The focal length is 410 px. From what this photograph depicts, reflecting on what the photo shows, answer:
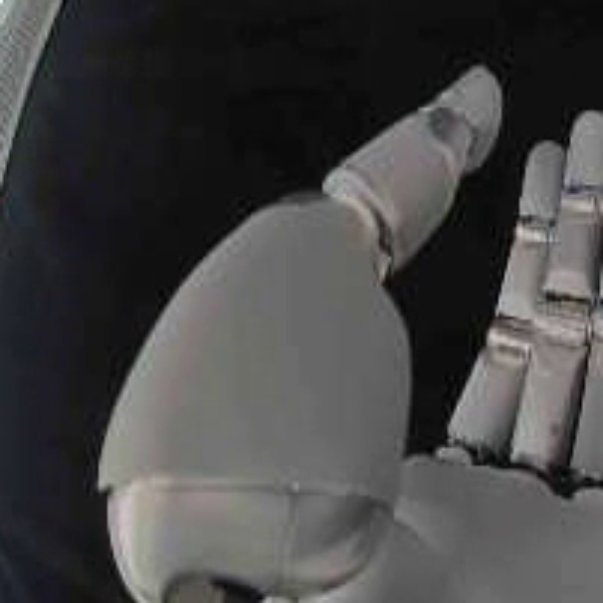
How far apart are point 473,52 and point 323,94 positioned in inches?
11.19

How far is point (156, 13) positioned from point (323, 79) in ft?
2.011

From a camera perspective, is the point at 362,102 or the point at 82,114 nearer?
the point at 362,102

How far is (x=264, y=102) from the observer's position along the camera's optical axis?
782 mm

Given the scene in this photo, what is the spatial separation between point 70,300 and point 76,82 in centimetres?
56.9

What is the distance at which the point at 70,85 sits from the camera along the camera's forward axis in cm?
111.9

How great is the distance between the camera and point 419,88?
0.651 metres

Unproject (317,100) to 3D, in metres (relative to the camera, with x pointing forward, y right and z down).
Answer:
(0.732, 0.022, -0.298)

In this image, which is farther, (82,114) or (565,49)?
(82,114)

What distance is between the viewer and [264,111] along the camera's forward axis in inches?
30.60

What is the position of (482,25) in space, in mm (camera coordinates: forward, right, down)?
(623, 314, -406)

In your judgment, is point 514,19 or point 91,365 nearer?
point 514,19

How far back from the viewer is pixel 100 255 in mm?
883

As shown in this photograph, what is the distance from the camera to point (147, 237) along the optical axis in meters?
0.832

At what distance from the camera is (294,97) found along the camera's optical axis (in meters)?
0.755

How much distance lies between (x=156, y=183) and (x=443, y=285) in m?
0.618

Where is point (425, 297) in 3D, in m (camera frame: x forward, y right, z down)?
(0.578, 0.179, -0.004)

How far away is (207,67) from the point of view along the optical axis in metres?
0.874

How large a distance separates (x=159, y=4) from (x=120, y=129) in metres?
0.330

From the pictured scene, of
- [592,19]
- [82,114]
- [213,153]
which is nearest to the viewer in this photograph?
[592,19]

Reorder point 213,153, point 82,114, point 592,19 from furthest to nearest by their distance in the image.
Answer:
point 82,114 → point 213,153 → point 592,19

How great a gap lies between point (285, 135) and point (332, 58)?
0.513ft

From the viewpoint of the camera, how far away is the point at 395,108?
0.660 metres
